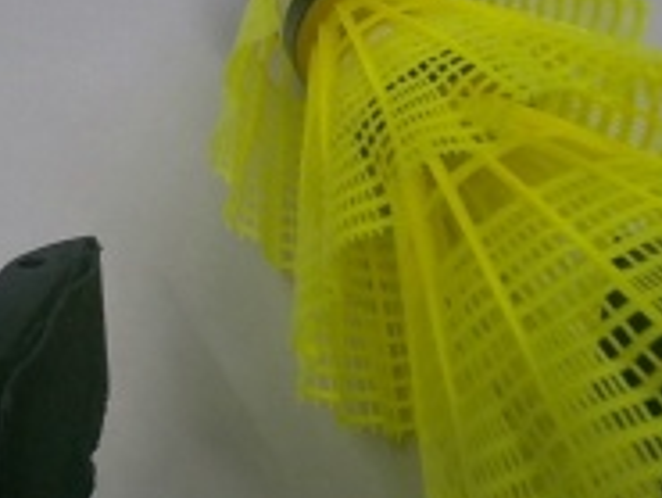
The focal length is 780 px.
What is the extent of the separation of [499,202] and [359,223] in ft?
0.04

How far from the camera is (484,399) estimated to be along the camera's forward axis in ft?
0.28

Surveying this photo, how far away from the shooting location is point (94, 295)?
86 millimetres

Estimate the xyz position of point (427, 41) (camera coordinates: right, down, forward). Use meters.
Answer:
(0.010, -0.023, 0.085)

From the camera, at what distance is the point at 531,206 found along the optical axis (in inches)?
2.94

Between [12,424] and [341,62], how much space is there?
53mm

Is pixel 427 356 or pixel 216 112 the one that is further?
pixel 216 112

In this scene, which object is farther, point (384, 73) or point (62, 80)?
point (62, 80)

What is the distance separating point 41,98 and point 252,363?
68mm

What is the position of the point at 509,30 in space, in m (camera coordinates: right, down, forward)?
(0.019, -0.024, 0.085)

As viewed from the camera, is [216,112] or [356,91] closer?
[356,91]

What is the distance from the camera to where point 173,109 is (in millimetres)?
146

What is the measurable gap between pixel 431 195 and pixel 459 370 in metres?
0.02

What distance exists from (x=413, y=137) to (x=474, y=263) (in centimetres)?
1.6

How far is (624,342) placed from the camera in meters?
0.07

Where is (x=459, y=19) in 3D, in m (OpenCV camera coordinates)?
(0.014, -0.026, 0.088)

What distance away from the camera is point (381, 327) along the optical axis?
101mm

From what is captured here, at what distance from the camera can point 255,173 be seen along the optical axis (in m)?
0.13

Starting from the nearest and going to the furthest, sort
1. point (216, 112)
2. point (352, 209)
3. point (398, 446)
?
point (352, 209), point (398, 446), point (216, 112)

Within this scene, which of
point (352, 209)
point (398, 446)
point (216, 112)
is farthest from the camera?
point (216, 112)

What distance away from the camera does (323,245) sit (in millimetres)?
80

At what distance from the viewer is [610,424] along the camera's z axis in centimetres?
6.6

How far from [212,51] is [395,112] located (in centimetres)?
8.5
